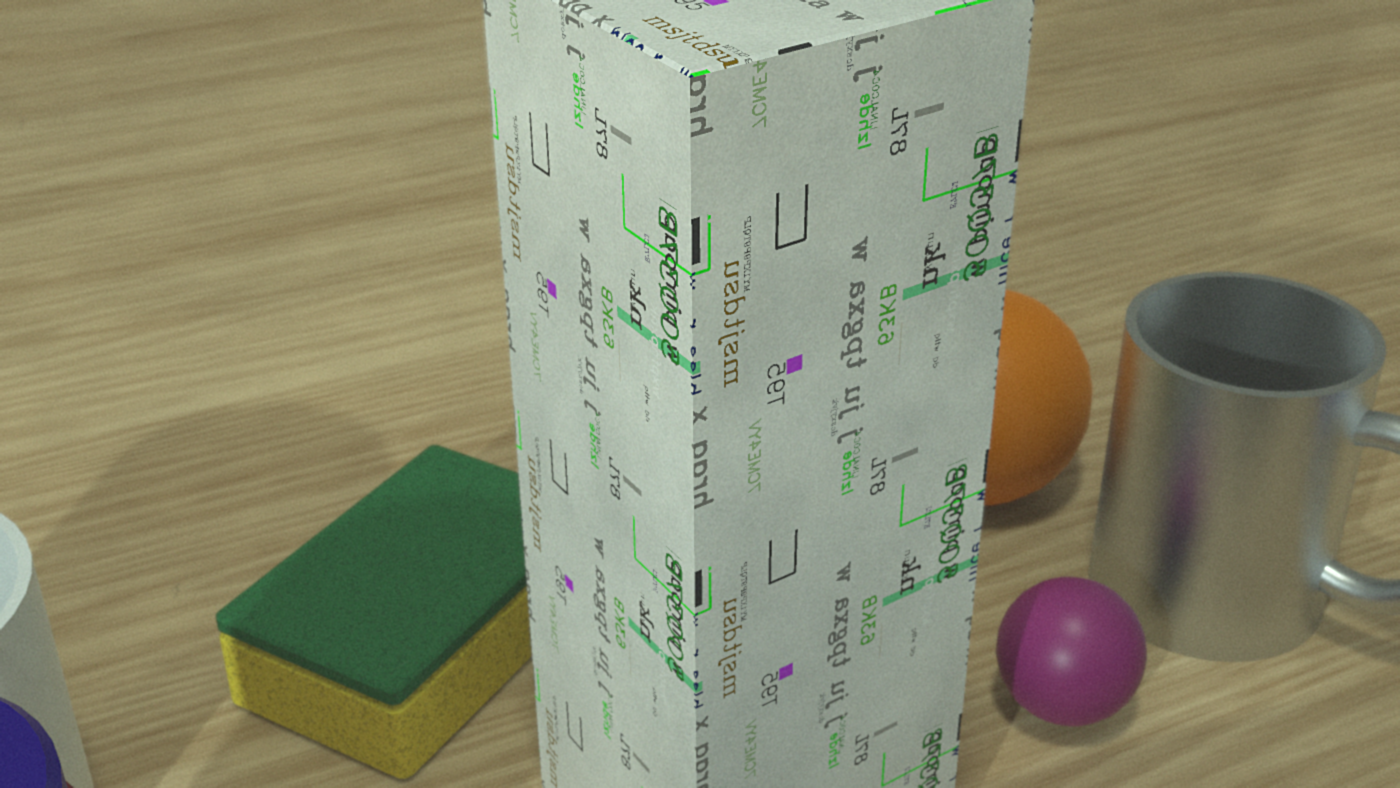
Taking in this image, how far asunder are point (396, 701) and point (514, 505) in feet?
0.27

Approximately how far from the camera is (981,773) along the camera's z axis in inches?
17.68

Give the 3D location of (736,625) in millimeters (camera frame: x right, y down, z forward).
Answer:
(7, 46, 341)

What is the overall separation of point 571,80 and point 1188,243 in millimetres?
457

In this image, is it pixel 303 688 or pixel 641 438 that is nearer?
pixel 641 438

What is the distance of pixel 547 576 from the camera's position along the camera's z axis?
0.39 m

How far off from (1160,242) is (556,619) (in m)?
0.40

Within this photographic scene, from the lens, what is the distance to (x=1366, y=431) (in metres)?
0.45

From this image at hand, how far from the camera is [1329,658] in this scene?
0.49 meters

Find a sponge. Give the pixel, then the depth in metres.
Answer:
[390, 615], 0.455 metres

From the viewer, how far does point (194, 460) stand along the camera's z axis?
57.5cm

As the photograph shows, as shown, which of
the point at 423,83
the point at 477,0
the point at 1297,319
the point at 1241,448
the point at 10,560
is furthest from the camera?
the point at 477,0

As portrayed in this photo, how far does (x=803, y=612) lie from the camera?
0.35 meters

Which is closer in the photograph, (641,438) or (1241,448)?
(641,438)

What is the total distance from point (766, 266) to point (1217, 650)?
246 millimetres

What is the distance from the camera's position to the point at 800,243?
0.30m

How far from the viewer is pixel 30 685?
1.275 ft

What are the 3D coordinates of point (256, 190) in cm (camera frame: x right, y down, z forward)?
(-19.6, -9.0, 75.3)
